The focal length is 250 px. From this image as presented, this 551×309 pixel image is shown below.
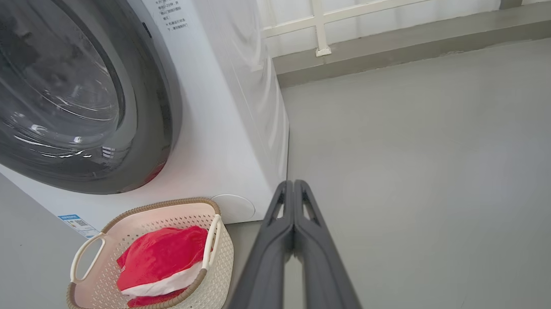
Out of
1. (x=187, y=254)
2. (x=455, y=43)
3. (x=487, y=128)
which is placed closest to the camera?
(x=187, y=254)

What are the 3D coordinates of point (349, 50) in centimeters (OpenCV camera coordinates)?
(34.1, -48.0, 111.3)

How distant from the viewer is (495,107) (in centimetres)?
66.7

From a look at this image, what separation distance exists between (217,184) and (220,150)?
9.2cm

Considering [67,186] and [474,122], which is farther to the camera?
[474,122]

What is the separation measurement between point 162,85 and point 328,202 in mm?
433

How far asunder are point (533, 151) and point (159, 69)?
77.5 cm

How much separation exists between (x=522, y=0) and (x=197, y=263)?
5.432ft

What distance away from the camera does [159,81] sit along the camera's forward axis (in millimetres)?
333

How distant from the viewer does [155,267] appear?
1.454 feet

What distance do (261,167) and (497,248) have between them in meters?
0.441

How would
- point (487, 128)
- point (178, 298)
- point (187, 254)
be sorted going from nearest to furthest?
point (178, 298)
point (187, 254)
point (487, 128)

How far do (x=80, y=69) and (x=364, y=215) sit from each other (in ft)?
1.977

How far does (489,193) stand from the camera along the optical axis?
1.604 ft

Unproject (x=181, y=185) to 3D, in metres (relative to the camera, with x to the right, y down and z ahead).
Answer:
(-0.196, 0.065, 0.525)

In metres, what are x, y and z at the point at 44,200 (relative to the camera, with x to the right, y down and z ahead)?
(-0.554, 0.110, 0.594)

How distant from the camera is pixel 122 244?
559mm

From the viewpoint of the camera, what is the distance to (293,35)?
3.806ft

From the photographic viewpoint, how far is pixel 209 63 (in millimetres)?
349

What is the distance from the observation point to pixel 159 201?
0.564 meters

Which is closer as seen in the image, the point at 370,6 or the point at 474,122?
the point at 474,122

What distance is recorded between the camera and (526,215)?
43.4cm

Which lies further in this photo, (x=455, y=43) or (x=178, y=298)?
(x=455, y=43)
